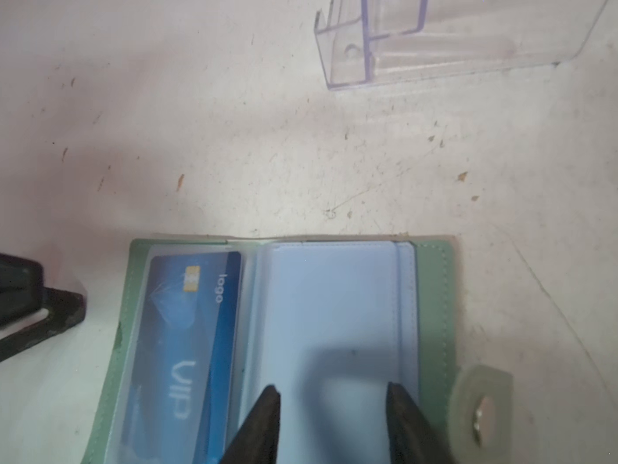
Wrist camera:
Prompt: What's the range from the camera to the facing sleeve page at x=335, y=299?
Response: 0.117 metres

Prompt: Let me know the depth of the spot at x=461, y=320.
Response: 0.099 metres

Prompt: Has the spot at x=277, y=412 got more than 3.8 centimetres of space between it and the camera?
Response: yes

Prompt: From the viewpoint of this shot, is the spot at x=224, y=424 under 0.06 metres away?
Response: no

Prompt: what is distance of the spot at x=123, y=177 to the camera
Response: 0.193 metres

